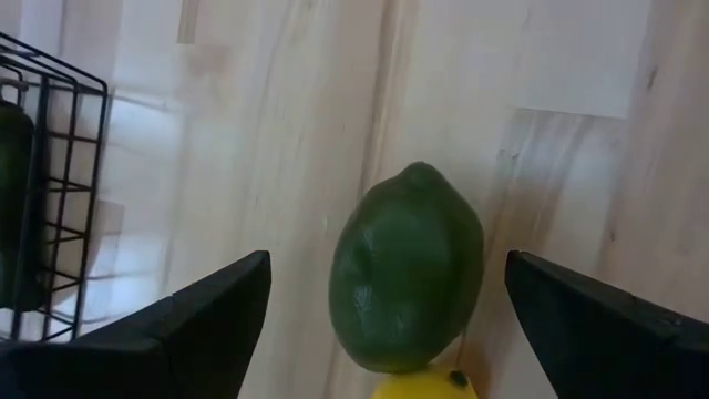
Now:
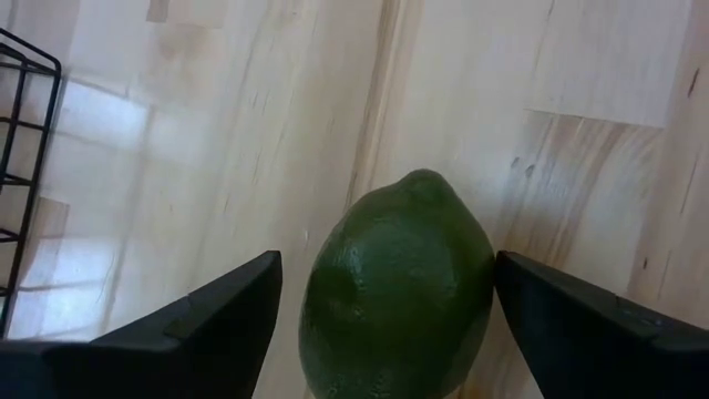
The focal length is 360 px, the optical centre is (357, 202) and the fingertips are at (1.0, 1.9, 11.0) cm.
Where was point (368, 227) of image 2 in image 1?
[376, 215]
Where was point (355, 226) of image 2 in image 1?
[365, 215]
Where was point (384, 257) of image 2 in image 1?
[392, 240]
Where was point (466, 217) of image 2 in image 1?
[459, 203]
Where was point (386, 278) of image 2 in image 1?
[394, 258]
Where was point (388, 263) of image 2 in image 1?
[396, 245]
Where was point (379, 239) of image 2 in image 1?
[386, 225]
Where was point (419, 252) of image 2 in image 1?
[417, 233]
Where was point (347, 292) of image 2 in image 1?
[363, 270]
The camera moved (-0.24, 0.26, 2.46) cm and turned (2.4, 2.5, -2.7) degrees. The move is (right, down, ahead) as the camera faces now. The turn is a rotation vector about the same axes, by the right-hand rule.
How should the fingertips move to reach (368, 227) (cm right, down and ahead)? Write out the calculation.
Same point in image 1: (376, 215)
Lens distortion: small
Corrected for the turn = (376, 215) rotated by (-2.4, -2.5, 2.7) degrees = (359, 231)
Parallax in x = 359 - 368 = -9 px, too small to triangulate
Depth by eye ≈ 9.6 cm
Right of the camera = (x - centre x) · depth / focal length = (368 - 357) · 9.6 / 360 = 0.3 cm
Down from the camera = (y - centre y) · depth / focal length = (227 - 202) · 9.6 / 360 = 0.7 cm
From the fingertips = (right, down, depth) - fingertips = (0.3, 0.7, 9.6) - (1.0, 1.9, 11.0) = (-0.7, -1.2, -1.4) cm
Between the fingers? maybe
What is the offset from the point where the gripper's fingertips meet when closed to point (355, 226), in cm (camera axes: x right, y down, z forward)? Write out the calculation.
Same point in image 1: (365, 215)
Lens distortion: small
Corrected for the turn = (365, 215) rotated by (-2.4, -2.5, 2.7) degrees = (348, 230)
Parallax in x = 348 - 355 = -7 px, too small to triangulate
Depth by eye ≈ 9.8 cm
Right of the camera = (x - centre x) · depth / focal length = (355 - 357) · 9.8 / 360 = -0.1 cm
Down from the camera = (y - centre y) · depth / focal length = (226 - 202) · 9.8 / 360 = 0.7 cm
From the fingertips = (right, down, depth) - fingertips = (-0.1, 0.7, 9.8) - (1.0, 1.9, 11.0) = (-1.1, -1.2, -1.2) cm
Between the fingers? maybe
